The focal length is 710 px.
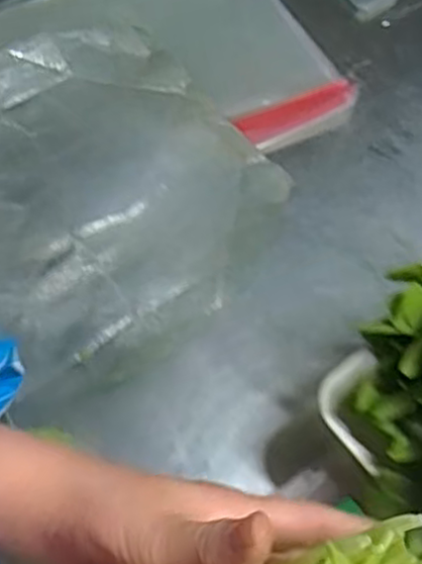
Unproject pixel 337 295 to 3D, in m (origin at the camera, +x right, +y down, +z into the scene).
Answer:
(0.100, 0.010, 0.569)

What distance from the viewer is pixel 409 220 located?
603 mm

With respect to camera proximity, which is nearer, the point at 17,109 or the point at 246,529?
the point at 246,529

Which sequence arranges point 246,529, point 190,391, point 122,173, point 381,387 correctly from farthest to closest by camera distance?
1. point 122,173
2. point 190,391
3. point 381,387
4. point 246,529

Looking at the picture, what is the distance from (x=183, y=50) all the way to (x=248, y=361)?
298mm

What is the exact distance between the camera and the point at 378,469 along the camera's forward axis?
0.419 m

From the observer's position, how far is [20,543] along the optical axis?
33.4 centimetres

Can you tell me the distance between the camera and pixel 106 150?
595 millimetres

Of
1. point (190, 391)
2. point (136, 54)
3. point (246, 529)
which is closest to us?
point (246, 529)

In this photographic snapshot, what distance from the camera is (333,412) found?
437 millimetres

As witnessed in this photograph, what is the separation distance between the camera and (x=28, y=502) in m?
0.322

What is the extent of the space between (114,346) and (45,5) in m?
0.363

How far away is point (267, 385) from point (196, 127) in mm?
229

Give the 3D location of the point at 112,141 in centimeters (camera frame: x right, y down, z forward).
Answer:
(-8.5, -12.1, 59.9)

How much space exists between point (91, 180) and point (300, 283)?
0.191 m

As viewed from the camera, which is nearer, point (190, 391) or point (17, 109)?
point (190, 391)

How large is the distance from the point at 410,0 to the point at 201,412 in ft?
1.541

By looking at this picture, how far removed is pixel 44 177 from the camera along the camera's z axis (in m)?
0.582

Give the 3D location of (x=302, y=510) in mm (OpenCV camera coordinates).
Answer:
(42, 105, 345)

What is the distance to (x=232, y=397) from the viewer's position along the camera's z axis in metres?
0.535

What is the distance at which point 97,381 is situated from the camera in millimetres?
524

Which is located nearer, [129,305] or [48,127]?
[129,305]

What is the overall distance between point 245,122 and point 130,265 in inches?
6.69
